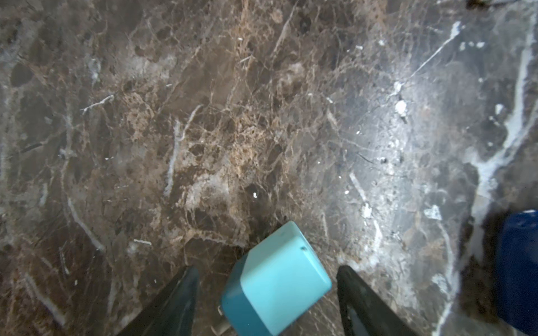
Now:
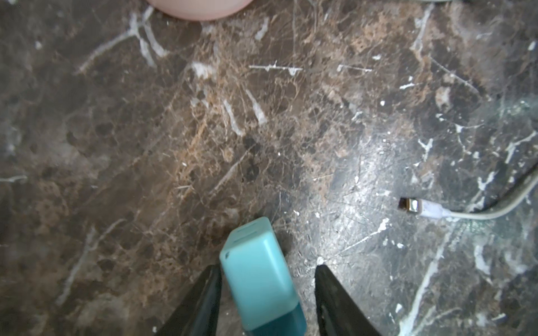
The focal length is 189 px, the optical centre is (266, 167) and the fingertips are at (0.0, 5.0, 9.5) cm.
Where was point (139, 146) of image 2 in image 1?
[196, 36]
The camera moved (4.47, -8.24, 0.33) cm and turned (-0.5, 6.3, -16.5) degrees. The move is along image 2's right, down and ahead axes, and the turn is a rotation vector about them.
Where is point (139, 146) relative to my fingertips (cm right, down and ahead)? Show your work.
In image 1: (196, 36)
Lens distortion: small
Without the rotation = (196, 36) rotated by (0.5, -6.3, 16.5) degrees = (214, 10)
Parallax in y = 10 − 146 = -136 px
Pixels from centre = 10 − 167 = -157 px
Depth = (focal length × move down − pixels from centre × move ahead) / parallax = (189 × (-8.24) − (-157) × 0.33) / (-136) = (-1557.36 − (-51.81)) / (-136) = -1505.55 / (-136) = 11.1 cm
Right of the camera = (x − centre x) × depth / focal length = (139 − 266) × 11.1 / 189 = -7.5 cm
Down from the camera = (y − centre y) × depth / focal length = (146 − 167) × 11.1 / 189 = -1.2 cm
Offset = (right, down, depth) − fingertips = (-7.5, -1.2, 11.1) − (0.0, 5.0, 9.5) = (-7.5, -6.2, 1.6) cm
Between the fingers? no
